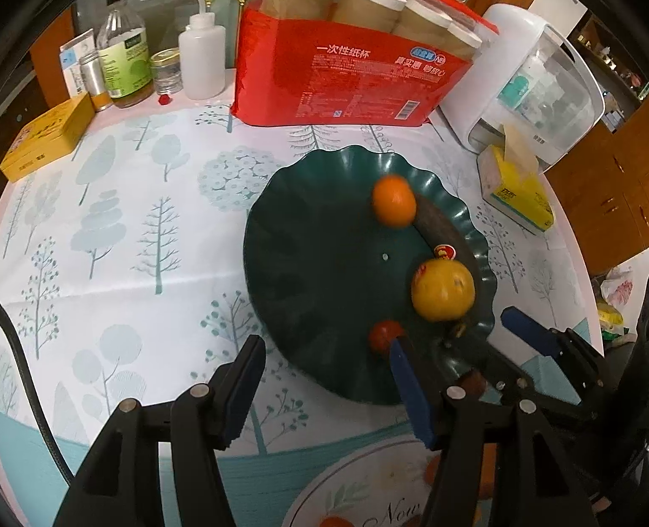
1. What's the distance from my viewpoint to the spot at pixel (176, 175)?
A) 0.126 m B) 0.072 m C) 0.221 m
C
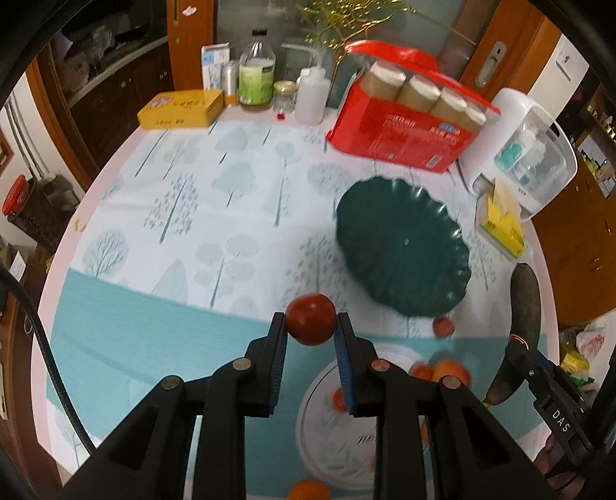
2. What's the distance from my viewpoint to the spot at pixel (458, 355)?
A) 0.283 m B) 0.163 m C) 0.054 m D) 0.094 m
A
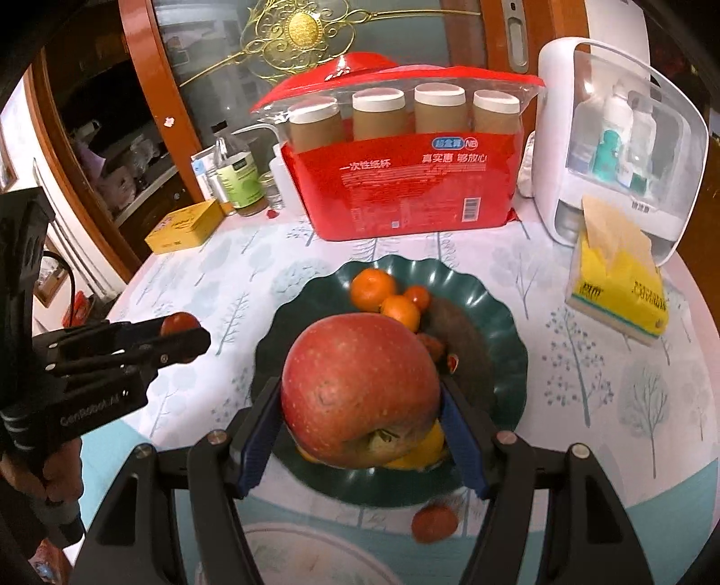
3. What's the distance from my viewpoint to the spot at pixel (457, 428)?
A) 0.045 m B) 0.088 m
B
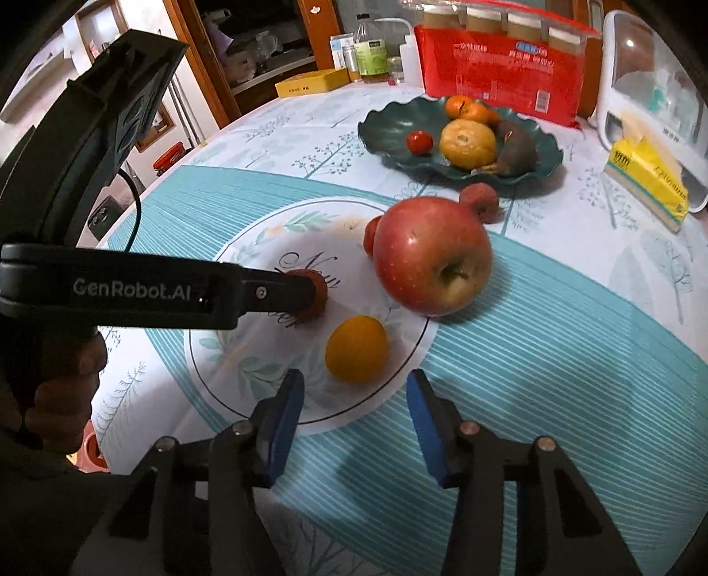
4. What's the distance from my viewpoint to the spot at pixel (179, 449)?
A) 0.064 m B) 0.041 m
A
